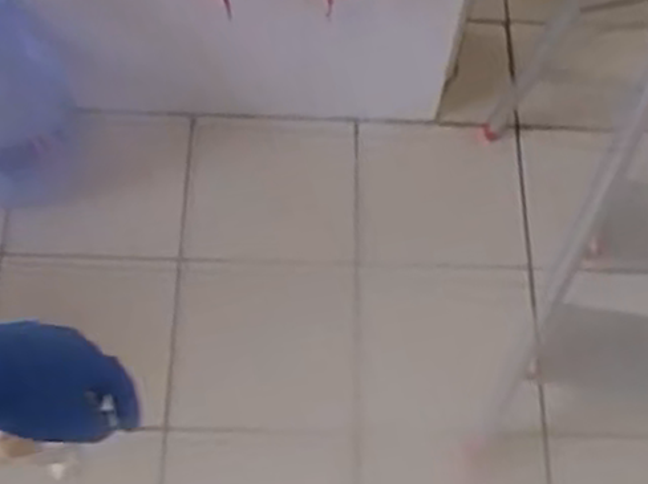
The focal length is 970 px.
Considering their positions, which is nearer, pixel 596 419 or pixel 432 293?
pixel 596 419

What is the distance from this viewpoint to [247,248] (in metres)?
1.852

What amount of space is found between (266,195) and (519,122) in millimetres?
537

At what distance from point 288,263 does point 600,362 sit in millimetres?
618

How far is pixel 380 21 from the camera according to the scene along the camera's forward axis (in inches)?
70.63

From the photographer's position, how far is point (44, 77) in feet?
5.999

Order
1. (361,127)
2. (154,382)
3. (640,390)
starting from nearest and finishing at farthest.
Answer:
(640,390) < (154,382) < (361,127)

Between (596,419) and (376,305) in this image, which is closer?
(596,419)

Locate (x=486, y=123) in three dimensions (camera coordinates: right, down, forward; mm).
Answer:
(333, -241, 2000)

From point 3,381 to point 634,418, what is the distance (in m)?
1.217

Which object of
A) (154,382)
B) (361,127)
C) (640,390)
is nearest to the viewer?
(640,390)

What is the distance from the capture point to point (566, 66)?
5.921 ft

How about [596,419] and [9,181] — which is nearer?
[596,419]

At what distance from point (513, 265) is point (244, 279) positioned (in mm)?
508

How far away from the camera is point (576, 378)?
1.550 metres

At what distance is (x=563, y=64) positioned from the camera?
1803 mm

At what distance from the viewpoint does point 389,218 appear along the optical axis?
188.5cm

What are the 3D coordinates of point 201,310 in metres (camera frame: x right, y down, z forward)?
(-0.229, 0.129, 1.818)

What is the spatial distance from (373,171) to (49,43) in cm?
66.1

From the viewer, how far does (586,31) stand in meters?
1.775

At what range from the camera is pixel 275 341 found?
179.5 cm

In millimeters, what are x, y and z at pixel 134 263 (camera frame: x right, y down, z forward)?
(-357, 41, 1849)

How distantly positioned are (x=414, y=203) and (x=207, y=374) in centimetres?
51.6
